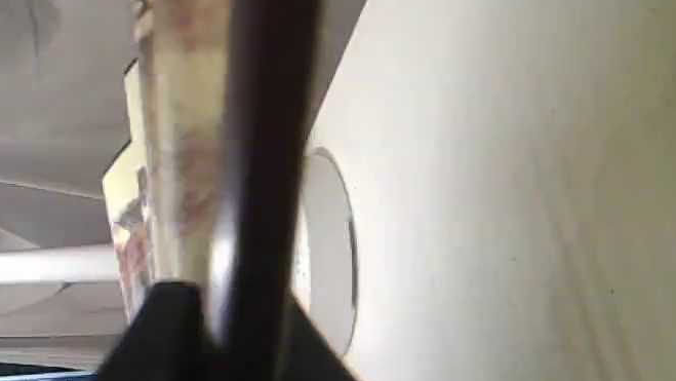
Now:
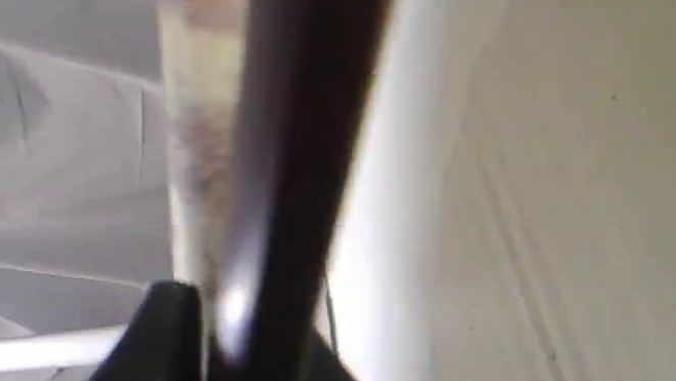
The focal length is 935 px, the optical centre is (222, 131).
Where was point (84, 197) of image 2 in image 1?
[94, 116]
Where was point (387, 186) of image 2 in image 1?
[424, 108]
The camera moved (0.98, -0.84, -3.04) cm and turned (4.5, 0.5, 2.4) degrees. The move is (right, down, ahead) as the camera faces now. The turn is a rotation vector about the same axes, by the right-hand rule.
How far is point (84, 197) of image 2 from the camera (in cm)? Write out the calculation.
Same point in image 1: (94, 116)
Lens distortion: small
Corrected for the turn = (94, 116) rotated by (-4.5, -0.5, -2.4) degrees = (86, 195)
Parallax in x = 86 - 84 = 2 px, too small to triangulate
Depth ≈ 223.2 cm
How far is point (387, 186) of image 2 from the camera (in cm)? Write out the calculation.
Same point in image 1: (424, 108)
Lens distortion: small
Corrected for the turn = (424, 108) rotated by (-4.5, -0.5, -2.4) degrees = (416, 173)
Parallax in x = 416 - 387 = 29 px
Pixels from centre = 416 - 222 = 194 px
Depth = (focal length × move right - pixels from centre × move ahead) / parallax = (935 × 0.98 - 194 × (-3.04)) / 29 = (916.3 - (-589.76)) / 29 = 1506.06 / 29 = 51.9 cm
